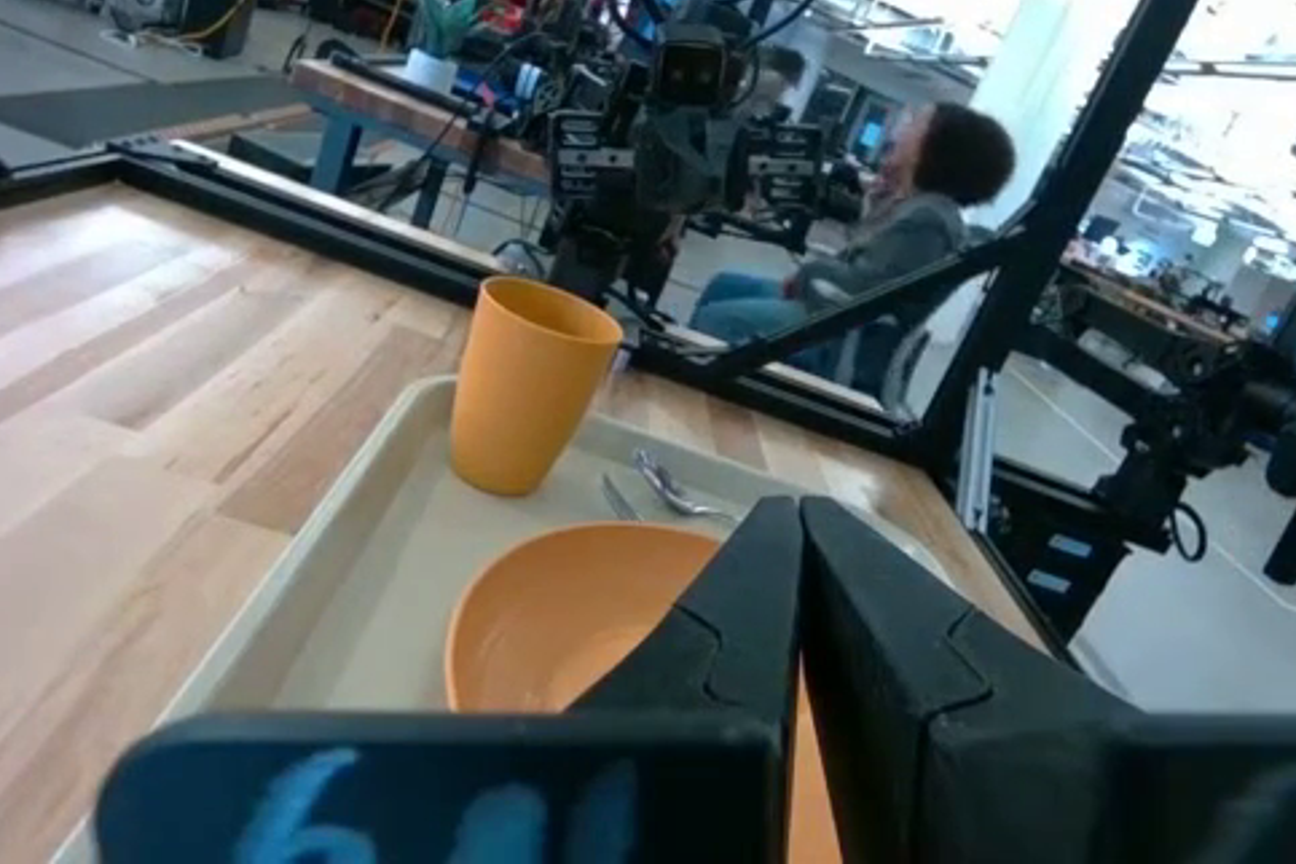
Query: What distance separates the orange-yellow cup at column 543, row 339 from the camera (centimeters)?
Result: 42.7
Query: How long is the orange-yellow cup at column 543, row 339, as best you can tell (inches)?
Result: 4.6
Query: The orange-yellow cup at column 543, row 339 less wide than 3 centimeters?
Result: No.
